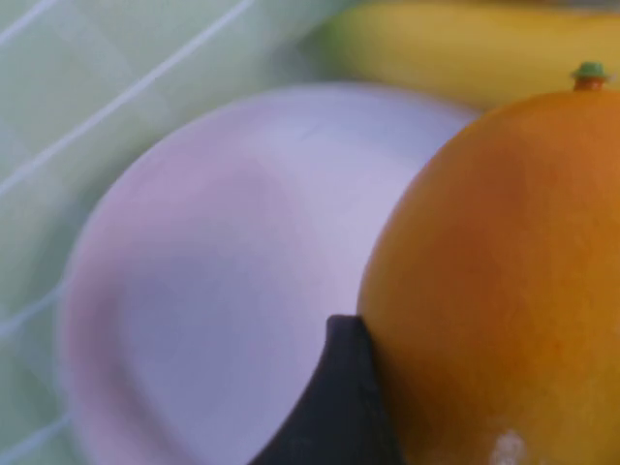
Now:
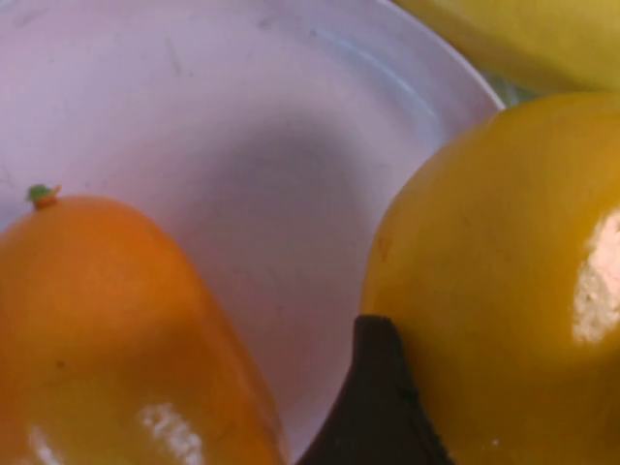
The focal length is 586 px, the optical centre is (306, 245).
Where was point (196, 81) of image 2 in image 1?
[276, 187]
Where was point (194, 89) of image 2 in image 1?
[276, 193]
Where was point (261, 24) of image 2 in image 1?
[316, 130]
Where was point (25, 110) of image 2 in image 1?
[156, 244]
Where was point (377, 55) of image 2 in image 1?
[413, 128]
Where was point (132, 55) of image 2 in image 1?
[225, 181]
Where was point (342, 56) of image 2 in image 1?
[385, 136]
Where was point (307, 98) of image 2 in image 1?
[366, 175]
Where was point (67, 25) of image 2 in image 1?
[175, 173]
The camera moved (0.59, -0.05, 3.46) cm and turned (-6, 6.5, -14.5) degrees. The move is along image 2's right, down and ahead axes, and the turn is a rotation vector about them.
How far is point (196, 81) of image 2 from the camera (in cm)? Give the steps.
In image 1: (276, 187)
Lens distortion: small
Without the rotation = (276, 187) rotated by (6, -6.5, 14.5) degrees = (232, 109)
Disparity in x = 232 - 196 = 36 px
Pixels from centre = 232 - 306 = -74 px
Depth = (focal length × move right - pixels from centre × move ahead) / disparity = (586 × 0.59 - (-74) × 3.46) / 36 = (345.74 - (-256.04)) / 36 = 601.78 / 36 = 16.7 cm
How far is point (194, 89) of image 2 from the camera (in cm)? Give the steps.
In image 1: (276, 193)
Lens distortion: small
Without the rotation = (276, 193) rotated by (6, -6.5, 14.5) degrees = (231, 115)
Disparity in x = 231 - 194 = 37 px
Pixels from centre = 231 - 306 = -75 px
Depth = (focal length × move right - pixels from centre × move ahead) / disparity = (586 × 0.59 - (-75) × 3.46) / 37 = (345.74 - (-259.5)) / 37 = 605.24 / 37 = 16.4 cm
